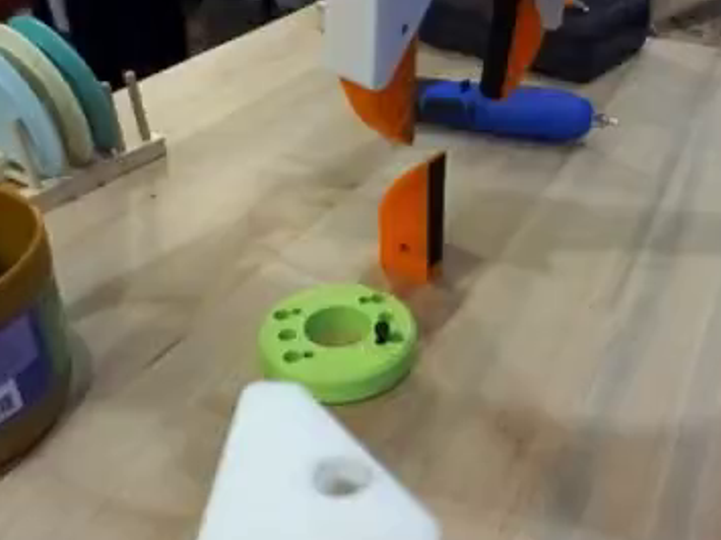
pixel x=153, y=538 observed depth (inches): 13.2
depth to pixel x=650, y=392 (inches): 15.4
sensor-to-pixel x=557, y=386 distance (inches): 15.8
